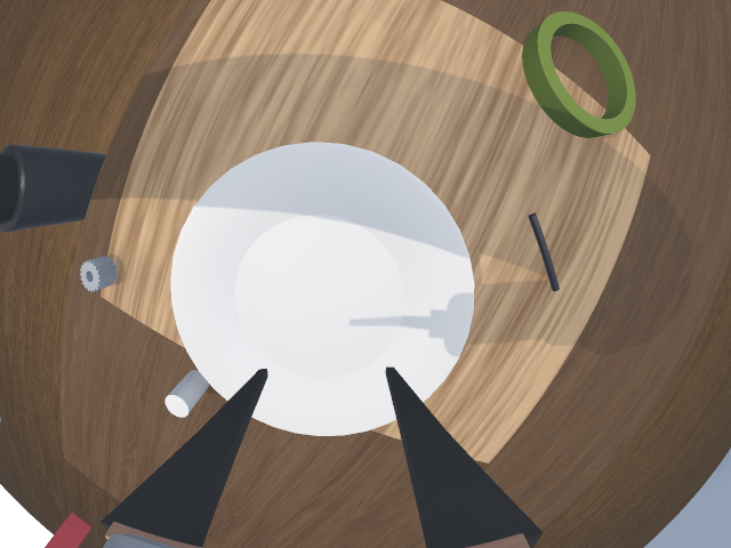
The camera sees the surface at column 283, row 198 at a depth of 18.7 centimetres.
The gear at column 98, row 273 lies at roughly 18.1 centimetres from the camera.
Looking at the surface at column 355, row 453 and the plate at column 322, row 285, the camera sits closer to the plate at column 322, row 285.
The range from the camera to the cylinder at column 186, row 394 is 19.3 centimetres.
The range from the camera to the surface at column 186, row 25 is 16.4 centimetres.
